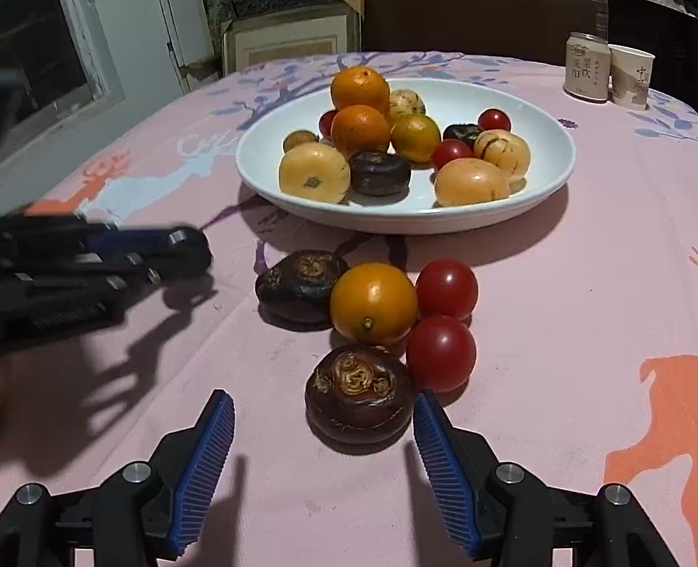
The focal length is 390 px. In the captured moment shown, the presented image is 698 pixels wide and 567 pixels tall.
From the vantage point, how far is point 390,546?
10.9cm

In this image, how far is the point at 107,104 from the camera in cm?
115.1

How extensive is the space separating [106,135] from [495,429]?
1.533 m

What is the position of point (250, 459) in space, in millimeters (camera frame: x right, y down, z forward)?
(-38, 69, 139)

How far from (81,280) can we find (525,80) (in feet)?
1.864

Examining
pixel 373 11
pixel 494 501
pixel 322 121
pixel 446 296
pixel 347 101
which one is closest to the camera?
pixel 494 501

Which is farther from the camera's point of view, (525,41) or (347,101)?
(525,41)

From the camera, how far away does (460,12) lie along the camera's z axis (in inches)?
41.33

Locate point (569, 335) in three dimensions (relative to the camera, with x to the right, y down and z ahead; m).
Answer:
(0.106, 0.024, 0.163)

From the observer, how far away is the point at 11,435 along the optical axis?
0.145 m

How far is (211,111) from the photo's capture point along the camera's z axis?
47.9 centimetres

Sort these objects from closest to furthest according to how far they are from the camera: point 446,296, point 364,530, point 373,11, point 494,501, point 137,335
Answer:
point 494,501 < point 364,530 < point 446,296 < point 137,335 < point 373,11

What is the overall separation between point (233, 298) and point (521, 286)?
0.508 ft

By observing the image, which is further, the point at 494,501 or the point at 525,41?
the point at 525,41

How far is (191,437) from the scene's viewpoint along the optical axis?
87 mm

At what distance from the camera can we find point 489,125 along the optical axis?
0.283m

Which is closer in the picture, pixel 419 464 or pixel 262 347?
pixel 419 464

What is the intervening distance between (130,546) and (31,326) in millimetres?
96

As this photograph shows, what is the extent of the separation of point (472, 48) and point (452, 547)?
140.9cm

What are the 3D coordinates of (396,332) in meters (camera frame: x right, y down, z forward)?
(0.019, 0.020, 0.155)

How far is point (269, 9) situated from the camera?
1.374 metres

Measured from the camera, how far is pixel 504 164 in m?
0.225

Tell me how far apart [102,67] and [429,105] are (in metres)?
1.395
